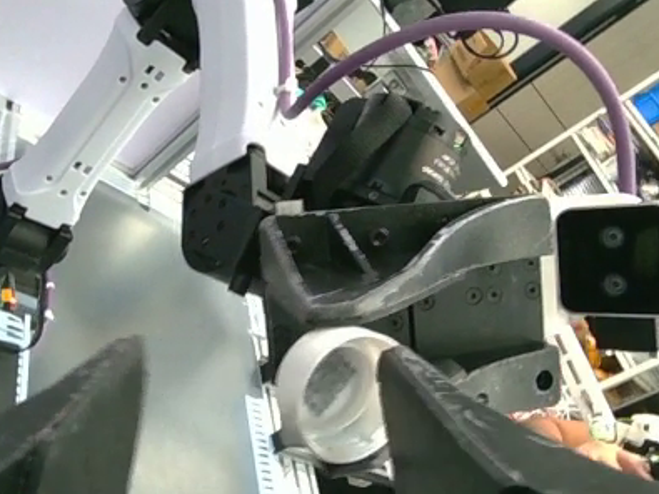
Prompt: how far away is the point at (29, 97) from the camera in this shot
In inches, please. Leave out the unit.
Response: 34.1

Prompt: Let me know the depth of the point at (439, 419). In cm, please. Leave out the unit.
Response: 10.1

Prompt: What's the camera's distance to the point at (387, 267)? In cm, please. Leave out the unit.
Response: 21.6

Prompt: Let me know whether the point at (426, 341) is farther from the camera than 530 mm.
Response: no

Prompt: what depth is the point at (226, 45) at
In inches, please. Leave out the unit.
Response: 16.5

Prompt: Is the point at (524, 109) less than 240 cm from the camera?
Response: no

